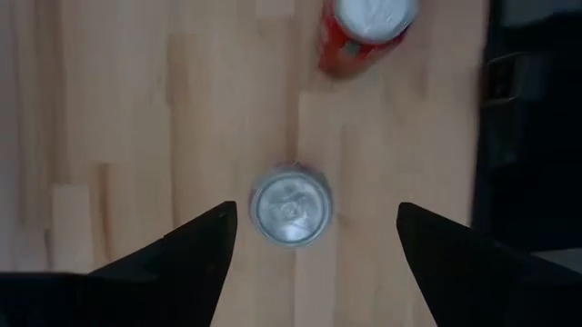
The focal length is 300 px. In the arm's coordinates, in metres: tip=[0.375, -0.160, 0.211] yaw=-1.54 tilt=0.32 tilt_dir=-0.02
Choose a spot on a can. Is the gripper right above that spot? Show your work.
Can: at (289, 201)
Going straight down, the gripper lands at: (306, 190)
Offset right in the picture ~ -0.011 m
Offset up in the picture ~ -0.008 m
Picture right, in the arm's axes = (cos(yaw), sin(yaw)) = (cos(-1.54), sin(-1.54)) = (0.031, -1.000)
Picture up, in the arm's axes = (-sin(yaw), cos(yaw)) = (1.000, 0.031)
Move = offset right * picture right + offset up * picture up = -0.011 * (0.031, -1.000) + (-0.008) * (1.000, 0.031) = (-0.008, 0.011) m
Goal = tip + move = (0.375, -0.160) + (-0.008, 0.011) = (0.367, -0.149) m
Distance to move = sqrt((-0.008)**2 + 0.011**2) = 0.014 m
Lined up (within 0.02 m)? 0.014 < 0.02, so yes
